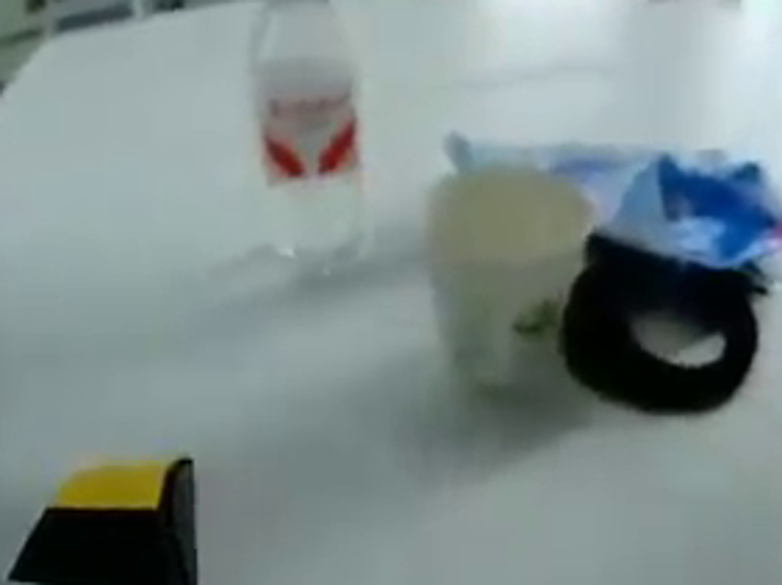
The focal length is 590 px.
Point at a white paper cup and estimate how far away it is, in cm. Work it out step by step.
Position in the image: (508, 234)
Endpoints: (510, 170), (510, 389)
Size in the image = 389 - 170 = 219 px
Actual size ≈ 9.6 cm
Distance = focal length * actual size / size in the image = 590 * 9.6 / 219 = 25.9 cm
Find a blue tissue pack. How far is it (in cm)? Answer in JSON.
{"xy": [711, 209], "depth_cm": 33.6}
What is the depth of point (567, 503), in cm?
20.7
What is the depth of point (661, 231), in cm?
28.5
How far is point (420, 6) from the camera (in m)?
0.907
